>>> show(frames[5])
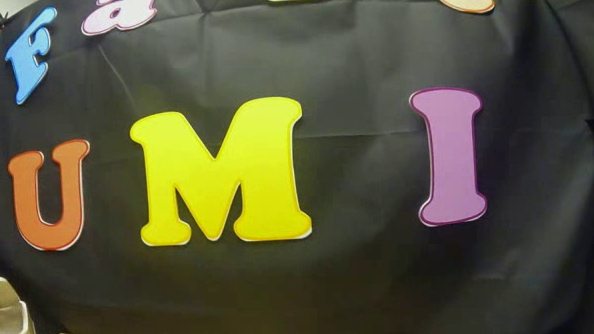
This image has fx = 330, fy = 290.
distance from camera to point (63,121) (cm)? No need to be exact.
66

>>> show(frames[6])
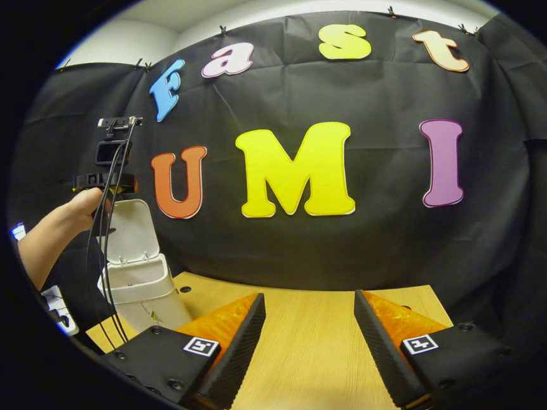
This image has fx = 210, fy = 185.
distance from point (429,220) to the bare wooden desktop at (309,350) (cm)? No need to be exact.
57

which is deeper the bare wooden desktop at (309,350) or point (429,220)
point (429,220)

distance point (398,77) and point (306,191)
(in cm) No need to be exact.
55

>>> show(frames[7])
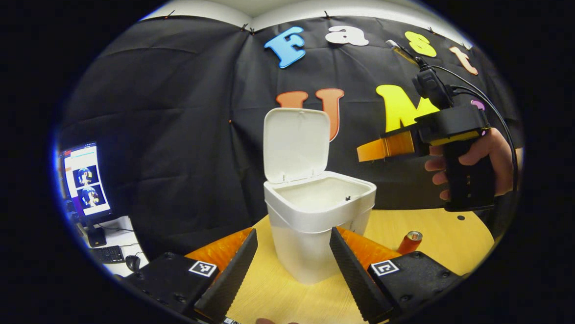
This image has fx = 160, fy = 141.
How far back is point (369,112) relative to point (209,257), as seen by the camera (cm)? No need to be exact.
47

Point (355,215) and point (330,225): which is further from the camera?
point (355,215)

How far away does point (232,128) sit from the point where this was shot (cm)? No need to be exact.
76

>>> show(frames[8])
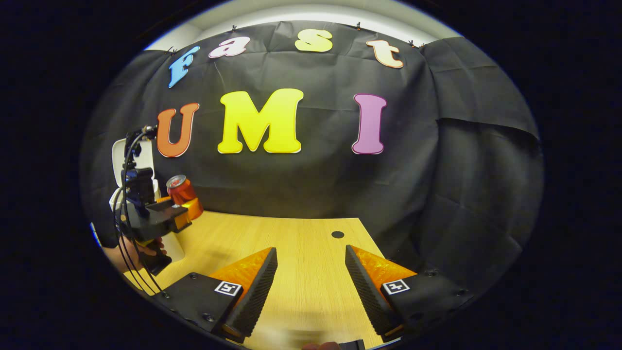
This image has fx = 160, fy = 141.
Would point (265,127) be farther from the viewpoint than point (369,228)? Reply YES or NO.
NO.

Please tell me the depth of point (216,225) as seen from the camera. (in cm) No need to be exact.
60

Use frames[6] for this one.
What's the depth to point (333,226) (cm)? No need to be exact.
60

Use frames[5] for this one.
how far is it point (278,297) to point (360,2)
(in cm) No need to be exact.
79

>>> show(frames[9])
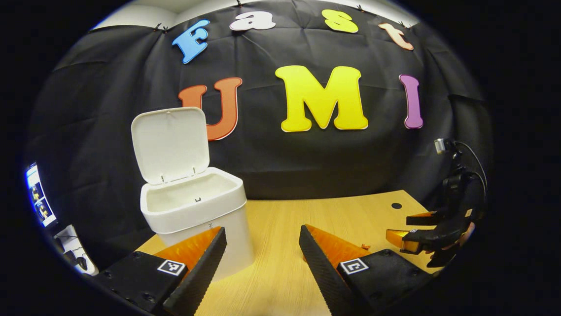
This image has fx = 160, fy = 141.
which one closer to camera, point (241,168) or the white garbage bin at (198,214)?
white garbage bin at (198,214)

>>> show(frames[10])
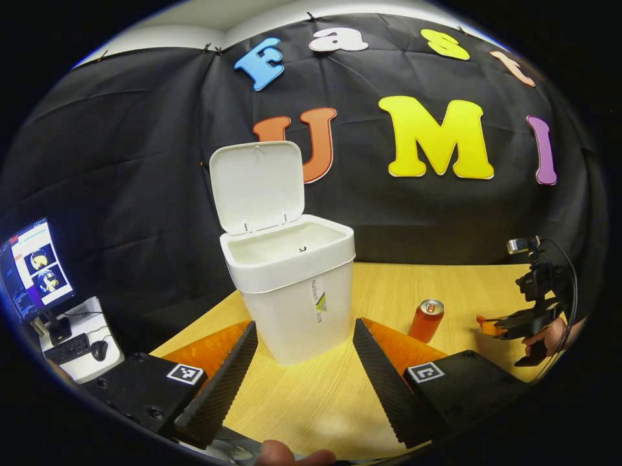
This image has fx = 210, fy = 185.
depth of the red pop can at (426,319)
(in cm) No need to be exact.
34

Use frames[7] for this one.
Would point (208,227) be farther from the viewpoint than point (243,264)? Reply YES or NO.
YES.

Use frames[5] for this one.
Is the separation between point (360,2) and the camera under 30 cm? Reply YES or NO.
NO.

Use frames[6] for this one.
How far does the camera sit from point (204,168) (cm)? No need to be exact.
71

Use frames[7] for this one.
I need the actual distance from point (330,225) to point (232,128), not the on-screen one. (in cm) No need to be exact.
72

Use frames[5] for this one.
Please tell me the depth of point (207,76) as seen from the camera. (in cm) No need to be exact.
66

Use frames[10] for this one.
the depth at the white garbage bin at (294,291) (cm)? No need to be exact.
29

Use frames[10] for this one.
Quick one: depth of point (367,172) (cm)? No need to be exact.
60

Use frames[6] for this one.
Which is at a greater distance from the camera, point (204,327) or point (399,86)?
point (399,86)

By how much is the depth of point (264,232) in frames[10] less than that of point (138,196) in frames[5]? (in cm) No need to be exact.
20

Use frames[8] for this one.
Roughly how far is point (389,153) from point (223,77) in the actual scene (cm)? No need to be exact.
91

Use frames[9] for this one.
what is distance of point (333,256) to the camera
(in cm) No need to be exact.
8

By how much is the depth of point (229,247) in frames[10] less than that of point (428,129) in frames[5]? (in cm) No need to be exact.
23

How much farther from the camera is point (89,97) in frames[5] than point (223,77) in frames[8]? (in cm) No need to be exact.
18

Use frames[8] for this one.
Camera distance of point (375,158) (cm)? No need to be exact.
65

